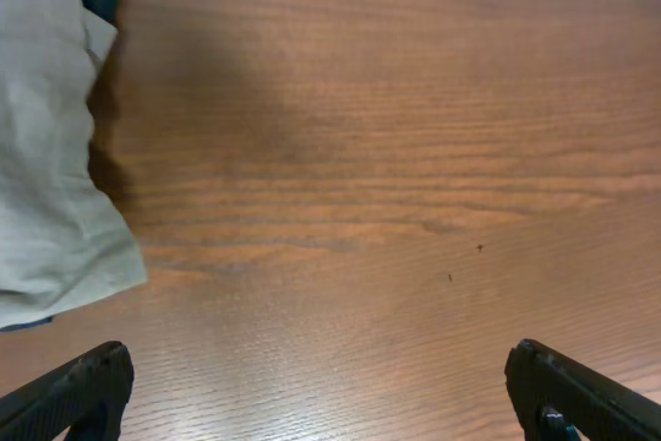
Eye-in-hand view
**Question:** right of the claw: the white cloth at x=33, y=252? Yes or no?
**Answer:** no

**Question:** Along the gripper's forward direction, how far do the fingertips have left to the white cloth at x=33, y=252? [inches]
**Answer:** 3.3 in

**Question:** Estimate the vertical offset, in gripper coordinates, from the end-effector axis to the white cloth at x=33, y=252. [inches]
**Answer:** down 0.8 in

